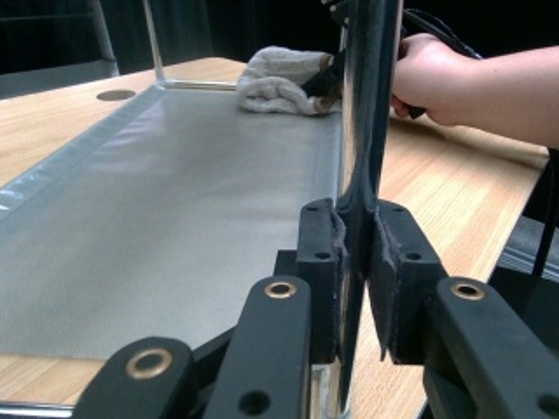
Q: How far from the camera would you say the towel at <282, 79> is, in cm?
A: 47.5 cm.
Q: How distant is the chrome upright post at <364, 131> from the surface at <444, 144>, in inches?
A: 14.4 in.
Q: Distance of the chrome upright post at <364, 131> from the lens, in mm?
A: 83 mm.
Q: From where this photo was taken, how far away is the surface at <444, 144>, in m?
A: 0.405 m.
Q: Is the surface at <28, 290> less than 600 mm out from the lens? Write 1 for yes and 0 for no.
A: 1
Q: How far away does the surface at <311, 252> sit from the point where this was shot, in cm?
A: 8.1 cm.
